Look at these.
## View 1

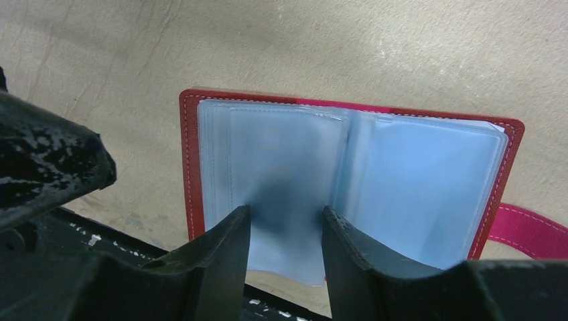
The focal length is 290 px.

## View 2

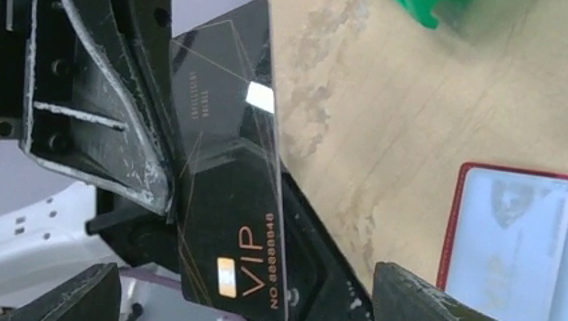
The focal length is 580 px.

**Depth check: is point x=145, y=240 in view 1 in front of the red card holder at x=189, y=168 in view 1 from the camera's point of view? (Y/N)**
N.

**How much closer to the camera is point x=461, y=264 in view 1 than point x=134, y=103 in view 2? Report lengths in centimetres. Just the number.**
16.3

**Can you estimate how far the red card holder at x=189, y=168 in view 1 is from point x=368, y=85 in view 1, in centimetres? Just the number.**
10.3

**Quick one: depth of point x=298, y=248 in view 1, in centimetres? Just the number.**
15.8

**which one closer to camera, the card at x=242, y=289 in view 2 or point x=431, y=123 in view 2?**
card at x=242, y=289 in view 2

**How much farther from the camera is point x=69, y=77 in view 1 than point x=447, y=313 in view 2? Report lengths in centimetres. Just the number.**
5.0

